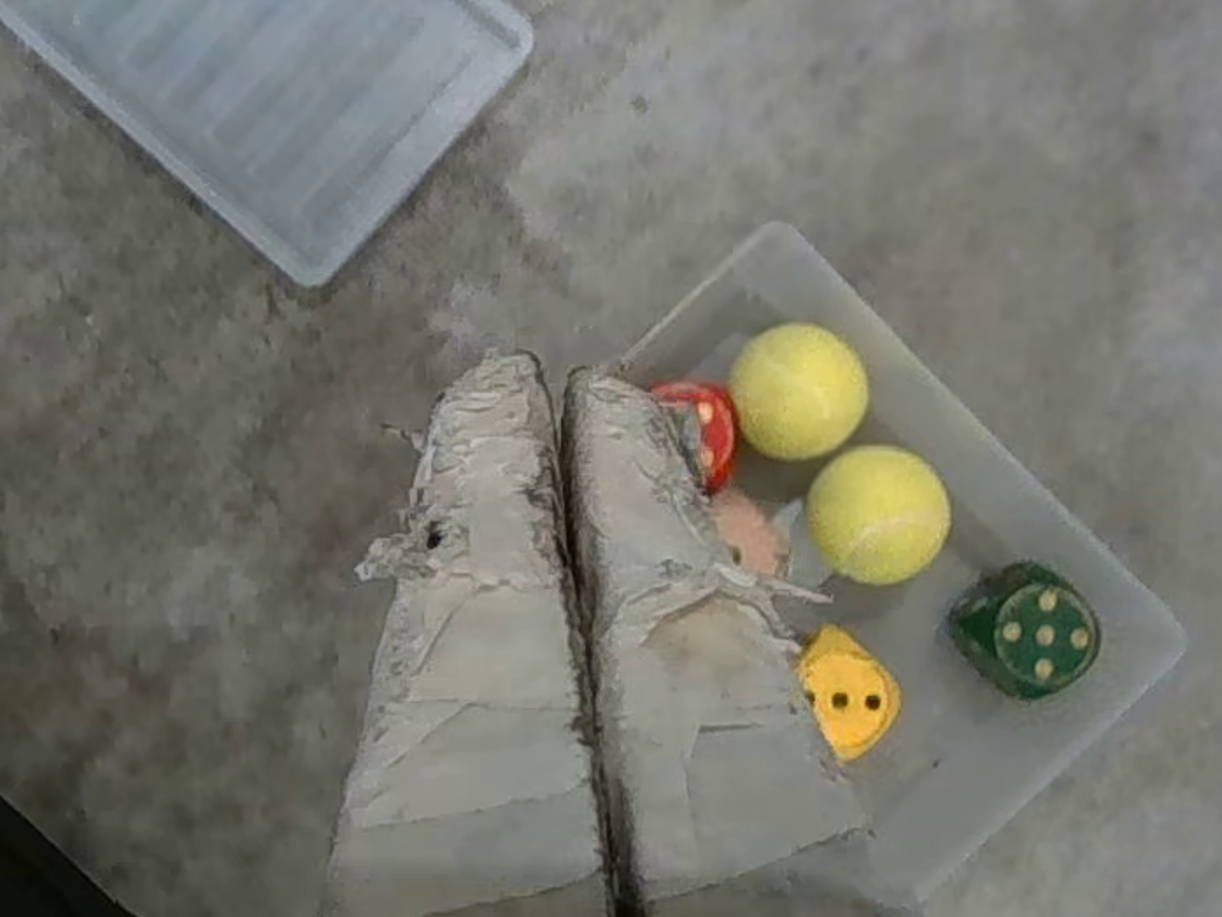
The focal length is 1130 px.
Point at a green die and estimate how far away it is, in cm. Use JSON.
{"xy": [1024, 626], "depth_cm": 50.8}
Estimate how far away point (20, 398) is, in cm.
60.1
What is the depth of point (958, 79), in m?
0.580
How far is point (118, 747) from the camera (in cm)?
58.5
